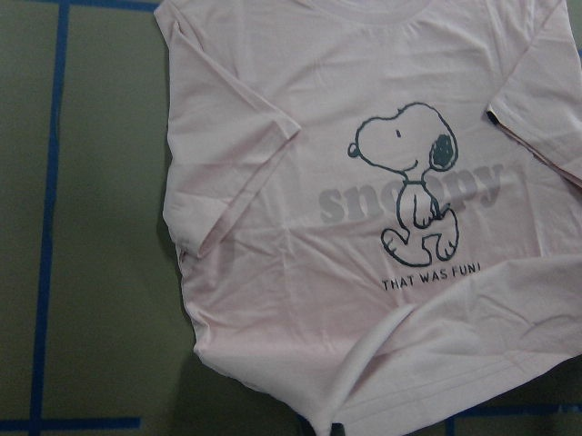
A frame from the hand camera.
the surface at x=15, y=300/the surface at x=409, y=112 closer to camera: the surface at x=15, y=300
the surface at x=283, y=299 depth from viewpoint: 0.420 metres
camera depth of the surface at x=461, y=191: 0.458 metres
